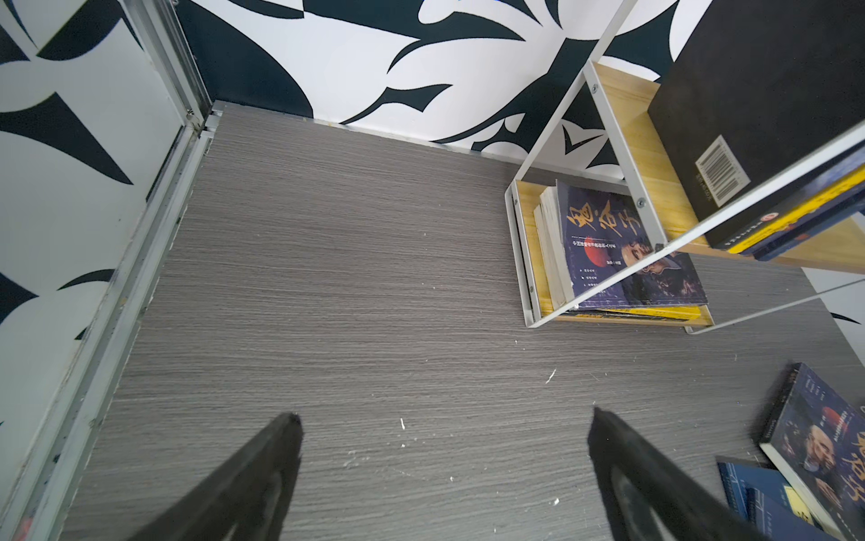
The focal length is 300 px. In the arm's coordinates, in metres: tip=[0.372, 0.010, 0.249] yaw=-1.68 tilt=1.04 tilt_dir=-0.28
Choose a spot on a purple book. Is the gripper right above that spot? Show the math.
Purple book: at (621, 248)
Spot straight below the gripper: (375, 449)
Offset right in the picture ≈ 0.274 m
Offset up in the picture ≈ 0.201 m
Picture right, in the arm's axes = (cos(yaw), sin(yaw)) = (cos(-1.68), sin(-1.68)) = (-0.109, -0.994)
Picture up, in the arm's axes = (-sin(yaw), cos(yaw)) = (0.994, -0.109)
Move = offset right · picture right + offset up · picture up = 0.274 · (-0.109, -0.994) + 0.201 · (0.994, -0.109) = (0.170, -0.294) m
Target = tip + move = (0.372, 0.010) + (0.170, -0.294) = (0.542, -0.284) m
Length of the move = √(0.170² + (-0.294)²) = 0.340 m
Lined up (within 0.02 m)? 0.340 ≥ 0.02, so no
